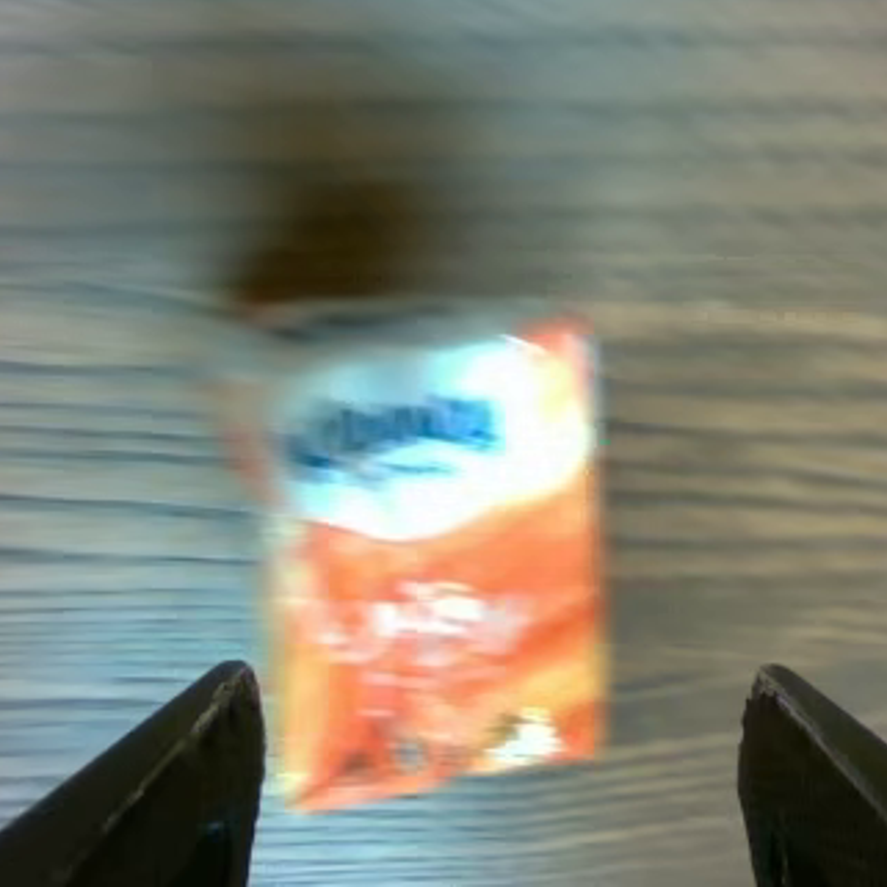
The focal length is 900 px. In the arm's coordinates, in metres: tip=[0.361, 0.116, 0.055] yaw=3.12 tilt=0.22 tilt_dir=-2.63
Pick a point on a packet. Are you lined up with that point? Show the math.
Packet: pixel (410, 407)
Where the gripper would land: (453, 558)
Gap right in the image ≈ -0.004 m
Gap up in the image ≈ 0.021 m
Image right, in the arm's axes = (cos(yaw), sin(yaw)) = (cos(3.12), sin(3.12)) = (-1.000, 0.022)
Image up, in the arm's axes = (-sin(yaw), cos(yaw)) = (-0.022, -1.000)
Move = gap right * image right + gap up * image up = -0.004 * (-1.000, 0.022) + 0.021 * (-0.022, -1.000) = (0.004, -0.021) m
Goal = tip + move = (0.361, 0.116) + (0.004, -0.021) = (0.365, 0.095) m
Distance to move = sqrt(0.004^2 + (-0.021)^2) = 0.021 m
Lined up (within 0.02 m)? 0.021 >= 0.02, so no
